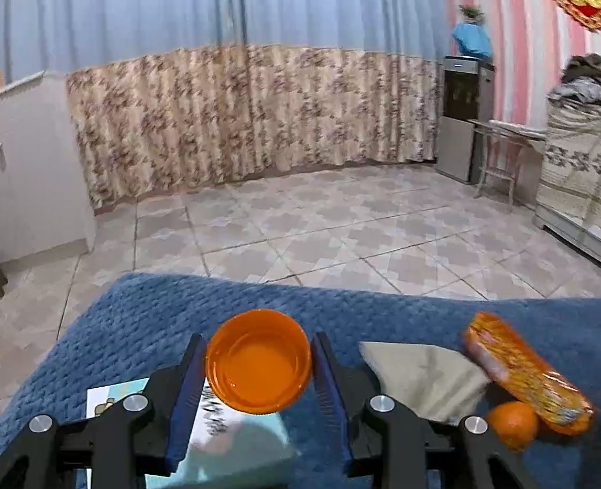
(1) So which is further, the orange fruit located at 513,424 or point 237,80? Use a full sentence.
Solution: Of the two, the orange fruit located at 513,424 and point 237,80, the farther is point 237,80.
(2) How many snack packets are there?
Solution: There is one snack packet.
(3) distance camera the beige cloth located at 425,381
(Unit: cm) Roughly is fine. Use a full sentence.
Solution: The distance from the camera to the beige cloth located at 425,381 is 19 centimetres.
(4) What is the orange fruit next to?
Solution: The orange fruit is next to a shiny orange snack packet.
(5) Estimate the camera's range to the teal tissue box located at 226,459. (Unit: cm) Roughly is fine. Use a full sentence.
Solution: From where the picture was taken, the teal tissue box located at 226,459 is about 12 centimetres away.
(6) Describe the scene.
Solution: A black two-fingered gripper holds a round plastic item above a blue textile surface with a few small objects on it. Behind it is a room with a tiled floor, long curtains and a striped wall. Some furniture stands along the sides of the room.
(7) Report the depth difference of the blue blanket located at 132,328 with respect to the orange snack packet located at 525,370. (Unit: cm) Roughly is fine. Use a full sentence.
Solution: Measured from the camera, the blue blanket located at 132,328 sits behind the orange snack packet located at 525,370 by 8 centimetres.
